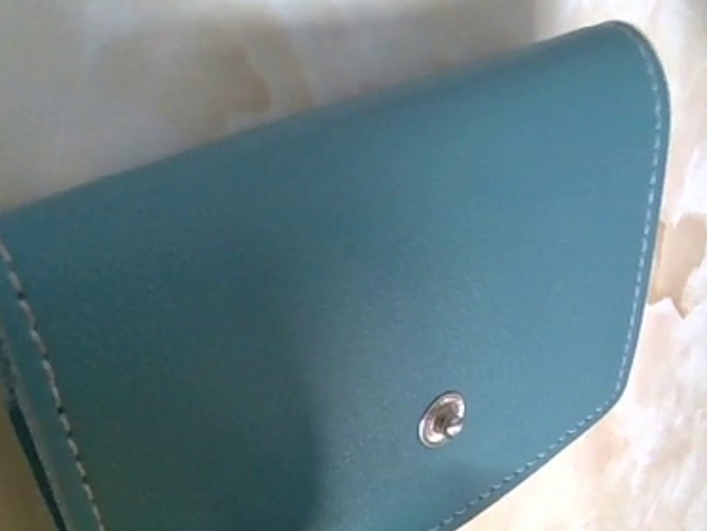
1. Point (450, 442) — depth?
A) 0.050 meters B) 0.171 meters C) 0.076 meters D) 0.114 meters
D)
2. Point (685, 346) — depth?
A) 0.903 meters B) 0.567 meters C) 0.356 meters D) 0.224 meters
D)
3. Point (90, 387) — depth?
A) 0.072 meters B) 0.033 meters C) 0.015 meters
A)
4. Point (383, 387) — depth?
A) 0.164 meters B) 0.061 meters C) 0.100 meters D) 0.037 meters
C)
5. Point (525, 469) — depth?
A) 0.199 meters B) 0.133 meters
B)
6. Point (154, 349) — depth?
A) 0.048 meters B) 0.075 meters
B)
